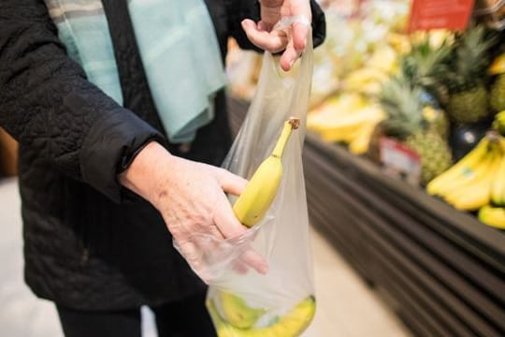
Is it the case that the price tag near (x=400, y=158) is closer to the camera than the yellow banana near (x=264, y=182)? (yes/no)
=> No
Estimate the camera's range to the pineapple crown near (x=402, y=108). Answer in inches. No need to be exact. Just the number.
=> 55
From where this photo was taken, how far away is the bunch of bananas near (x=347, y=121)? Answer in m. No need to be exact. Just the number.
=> 1.75
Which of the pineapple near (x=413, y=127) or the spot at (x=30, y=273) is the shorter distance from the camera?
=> spot at (x=30, y=273)
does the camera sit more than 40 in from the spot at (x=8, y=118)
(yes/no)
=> No
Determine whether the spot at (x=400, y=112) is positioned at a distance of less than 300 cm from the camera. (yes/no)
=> Yes
